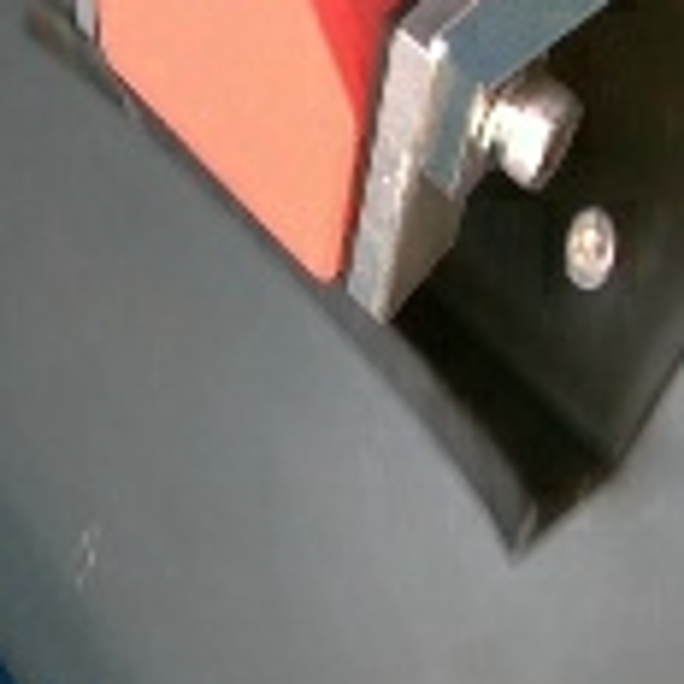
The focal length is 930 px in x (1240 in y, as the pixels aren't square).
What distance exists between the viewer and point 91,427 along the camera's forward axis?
0.26 metres

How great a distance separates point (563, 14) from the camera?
10.1 cm

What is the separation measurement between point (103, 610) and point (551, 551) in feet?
0.41

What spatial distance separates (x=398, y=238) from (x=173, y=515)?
0.14 metres

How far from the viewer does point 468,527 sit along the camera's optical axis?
0.22 m

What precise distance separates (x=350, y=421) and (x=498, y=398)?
0.202 feet

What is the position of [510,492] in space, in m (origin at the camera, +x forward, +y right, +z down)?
(0.143, 0.024, 0.017)

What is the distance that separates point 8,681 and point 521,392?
0.17m

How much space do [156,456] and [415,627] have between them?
7.8cm

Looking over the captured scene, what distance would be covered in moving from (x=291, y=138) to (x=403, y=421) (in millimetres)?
106

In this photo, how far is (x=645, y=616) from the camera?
0.20 metres

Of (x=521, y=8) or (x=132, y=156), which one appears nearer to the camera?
(x=521, y=8)

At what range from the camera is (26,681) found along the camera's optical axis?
0.889 feet

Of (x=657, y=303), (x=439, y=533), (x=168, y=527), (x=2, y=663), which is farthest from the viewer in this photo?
(x=2, y=663)

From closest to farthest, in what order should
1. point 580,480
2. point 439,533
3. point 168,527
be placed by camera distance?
point 580,480, point 439,533, point 168,527

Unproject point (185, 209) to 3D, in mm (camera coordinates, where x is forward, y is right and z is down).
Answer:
(249, -43, -27)

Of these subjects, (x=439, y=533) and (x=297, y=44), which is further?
(x=439, y=533)

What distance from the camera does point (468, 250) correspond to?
211 millimetres

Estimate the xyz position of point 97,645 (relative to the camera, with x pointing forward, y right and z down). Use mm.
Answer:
(260, -70, 66)

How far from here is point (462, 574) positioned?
0.22m

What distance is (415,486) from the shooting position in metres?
0.22

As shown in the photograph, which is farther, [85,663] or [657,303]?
[85,663]

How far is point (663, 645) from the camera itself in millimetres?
202
